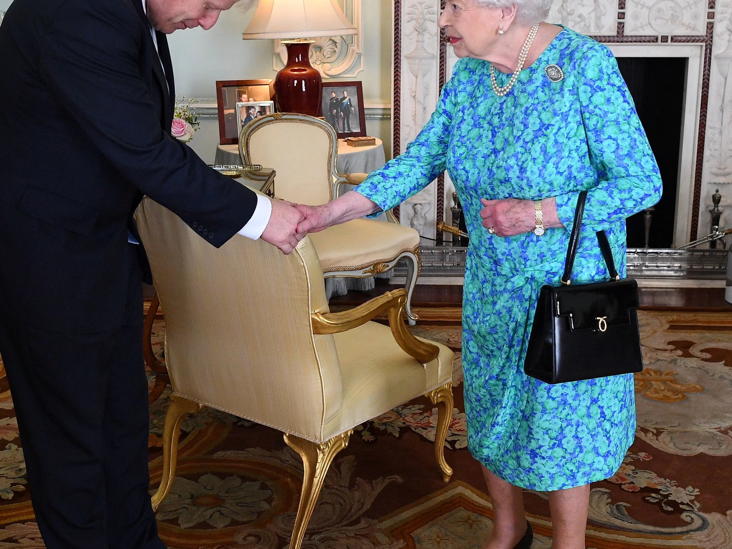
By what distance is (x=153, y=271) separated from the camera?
2.40 m

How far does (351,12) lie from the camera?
5085mm

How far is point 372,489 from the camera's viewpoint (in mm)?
2782

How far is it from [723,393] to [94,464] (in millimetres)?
2344

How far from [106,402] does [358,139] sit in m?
2.90

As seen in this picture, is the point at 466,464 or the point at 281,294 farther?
the point at 466,464

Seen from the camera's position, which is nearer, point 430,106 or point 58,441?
point 58,441

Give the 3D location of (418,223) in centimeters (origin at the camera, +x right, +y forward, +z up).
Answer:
(28, 519, 28)

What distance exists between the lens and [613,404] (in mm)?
2029

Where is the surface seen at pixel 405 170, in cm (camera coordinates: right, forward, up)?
(9, 222, 24)

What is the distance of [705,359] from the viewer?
3784 mm

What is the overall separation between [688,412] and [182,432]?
172 cm

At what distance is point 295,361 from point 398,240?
176 centimetres

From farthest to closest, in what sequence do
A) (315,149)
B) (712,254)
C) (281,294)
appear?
(712,254), (315,149), (281,294)

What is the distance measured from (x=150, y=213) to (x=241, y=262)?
0.27 m

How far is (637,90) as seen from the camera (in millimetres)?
5137

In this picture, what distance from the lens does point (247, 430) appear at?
318 centimetres

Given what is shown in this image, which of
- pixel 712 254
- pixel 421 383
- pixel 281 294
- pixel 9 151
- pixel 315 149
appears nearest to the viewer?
pixel 9 151

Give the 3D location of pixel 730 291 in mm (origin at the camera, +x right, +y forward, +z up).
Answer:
(1714, 4513, -77)

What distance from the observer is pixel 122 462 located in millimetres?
2174

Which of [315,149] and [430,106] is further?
[430,106]

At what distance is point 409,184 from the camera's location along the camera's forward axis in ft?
7.31

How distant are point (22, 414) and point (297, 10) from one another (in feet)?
9.64
